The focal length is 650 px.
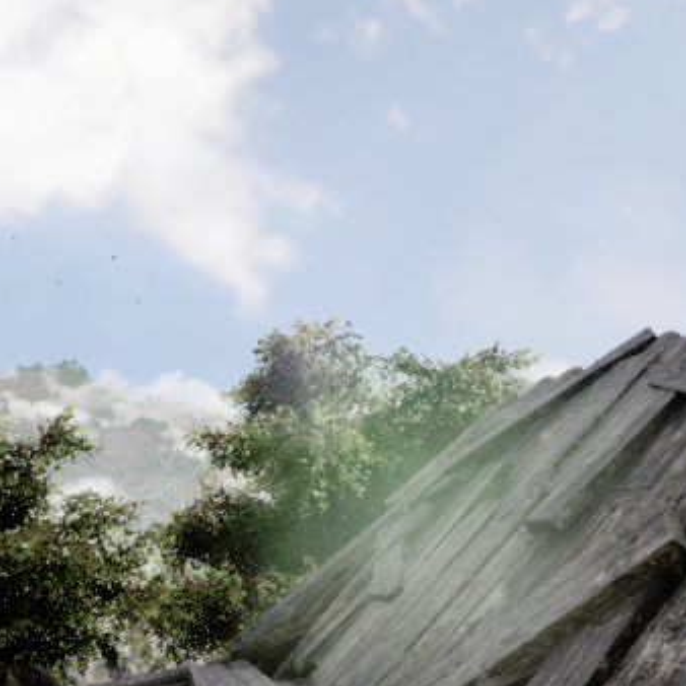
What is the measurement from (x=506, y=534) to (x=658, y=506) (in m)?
1.86

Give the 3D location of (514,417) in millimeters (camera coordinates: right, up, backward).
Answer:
(1799, -799, -7502)

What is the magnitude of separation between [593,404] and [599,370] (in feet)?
2.76

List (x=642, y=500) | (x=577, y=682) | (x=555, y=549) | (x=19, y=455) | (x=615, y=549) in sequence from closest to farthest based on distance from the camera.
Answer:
(x=577, y=682) < (x=615, y=549) < (x=642, y=500) < (x=555, y=549) < (x=19, y=455)

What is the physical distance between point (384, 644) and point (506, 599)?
1.20 m

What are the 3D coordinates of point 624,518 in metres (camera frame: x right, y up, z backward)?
(1.52, -0.97, -3.93)

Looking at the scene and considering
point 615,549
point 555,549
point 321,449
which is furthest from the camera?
point 321,449

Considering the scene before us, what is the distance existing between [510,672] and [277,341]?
12.3 m

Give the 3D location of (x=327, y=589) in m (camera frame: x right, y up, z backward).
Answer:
(-0.26, -2.92, -7.94)

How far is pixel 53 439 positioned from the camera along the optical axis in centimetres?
1544

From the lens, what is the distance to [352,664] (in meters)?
5.16

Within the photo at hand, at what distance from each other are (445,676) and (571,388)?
397cm

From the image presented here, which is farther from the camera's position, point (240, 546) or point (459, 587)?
point (240, 546)

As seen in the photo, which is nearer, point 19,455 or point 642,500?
point 642,500

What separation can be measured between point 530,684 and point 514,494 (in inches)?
99.7

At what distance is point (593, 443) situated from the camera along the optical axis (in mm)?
5209

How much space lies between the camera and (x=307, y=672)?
7.66 meters

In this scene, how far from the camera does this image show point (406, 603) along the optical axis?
17.6ft

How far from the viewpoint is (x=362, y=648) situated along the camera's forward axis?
17.3 ft

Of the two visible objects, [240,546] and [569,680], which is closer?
[569,680]

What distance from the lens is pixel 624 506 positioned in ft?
13.3

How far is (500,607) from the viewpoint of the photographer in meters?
4.13

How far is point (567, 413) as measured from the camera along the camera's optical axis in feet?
21.8
